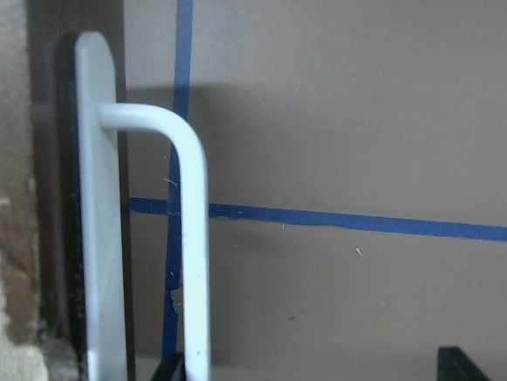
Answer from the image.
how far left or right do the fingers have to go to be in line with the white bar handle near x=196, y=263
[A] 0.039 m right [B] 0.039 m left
B
